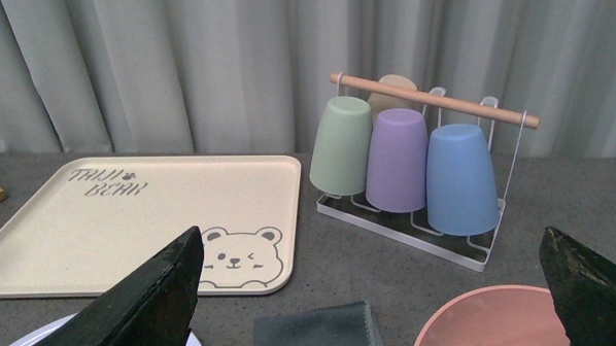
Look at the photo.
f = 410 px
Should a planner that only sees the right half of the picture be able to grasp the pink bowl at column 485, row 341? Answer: yes
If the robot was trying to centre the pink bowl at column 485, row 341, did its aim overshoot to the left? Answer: yes
